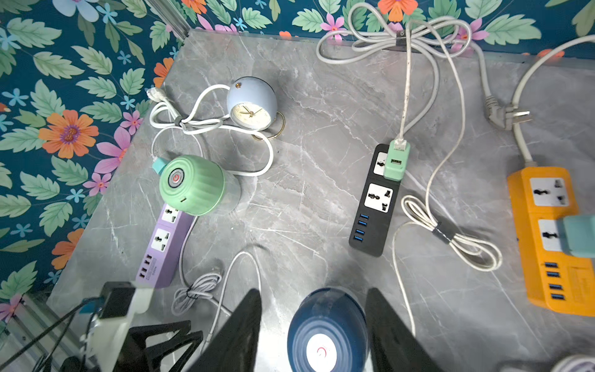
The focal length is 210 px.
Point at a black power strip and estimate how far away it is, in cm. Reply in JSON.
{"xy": [375, 200], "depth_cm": 30.9}
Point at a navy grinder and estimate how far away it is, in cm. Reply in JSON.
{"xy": [327, 331], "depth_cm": 20.6}
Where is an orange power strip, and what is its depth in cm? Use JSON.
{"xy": [553, 238], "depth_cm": 24.3}
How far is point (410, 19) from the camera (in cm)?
36.8
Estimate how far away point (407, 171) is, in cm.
33.7
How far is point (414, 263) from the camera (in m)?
0.302
